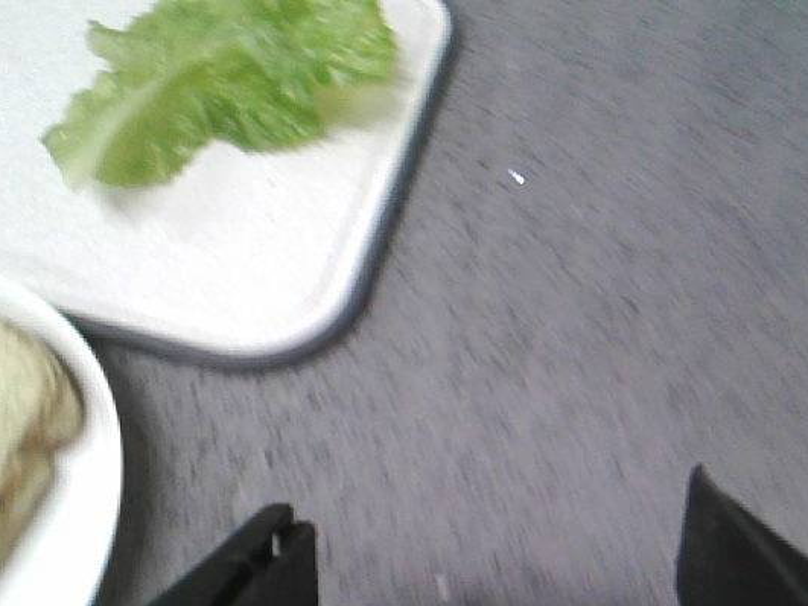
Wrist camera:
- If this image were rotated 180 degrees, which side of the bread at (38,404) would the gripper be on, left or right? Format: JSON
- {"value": "left"}
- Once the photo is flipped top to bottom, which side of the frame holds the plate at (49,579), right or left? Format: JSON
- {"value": "left"}
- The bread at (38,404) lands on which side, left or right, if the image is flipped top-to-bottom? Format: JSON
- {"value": "left"}
